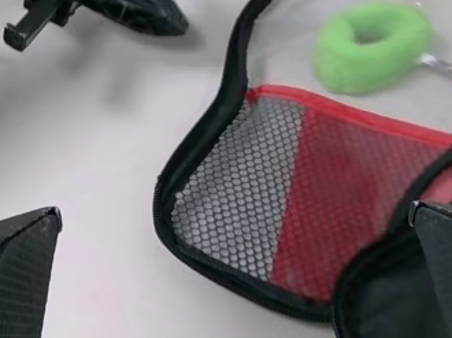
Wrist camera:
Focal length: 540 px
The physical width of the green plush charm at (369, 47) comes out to 6 centimeters.
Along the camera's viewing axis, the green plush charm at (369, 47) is 31 centimeters out.
